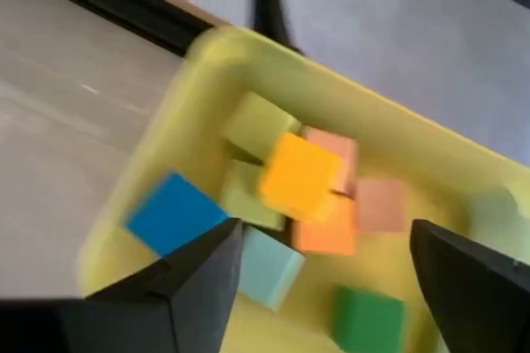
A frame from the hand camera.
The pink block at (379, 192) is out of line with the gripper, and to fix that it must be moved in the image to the left.
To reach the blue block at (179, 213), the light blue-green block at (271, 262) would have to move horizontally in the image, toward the left.
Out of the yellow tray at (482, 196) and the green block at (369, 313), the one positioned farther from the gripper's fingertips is the yellow tray.
